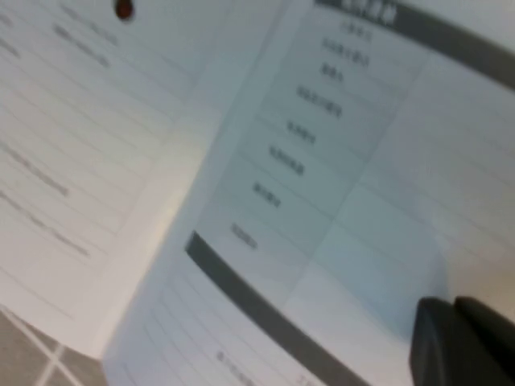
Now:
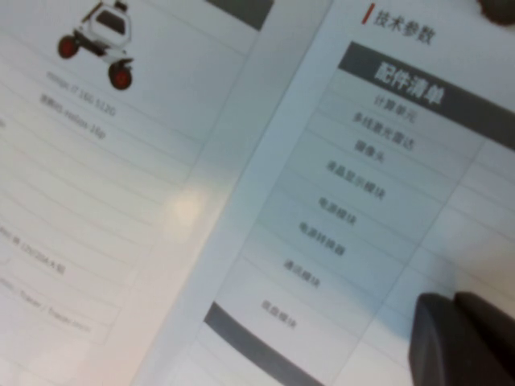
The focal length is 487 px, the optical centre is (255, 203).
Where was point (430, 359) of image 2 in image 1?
on the gripper
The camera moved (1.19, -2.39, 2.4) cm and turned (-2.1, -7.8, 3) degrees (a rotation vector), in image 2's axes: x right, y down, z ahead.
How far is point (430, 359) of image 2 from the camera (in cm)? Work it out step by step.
In image 1: it moves with the camera, so can't triangulate
Estimated depth: about 10.3 cm
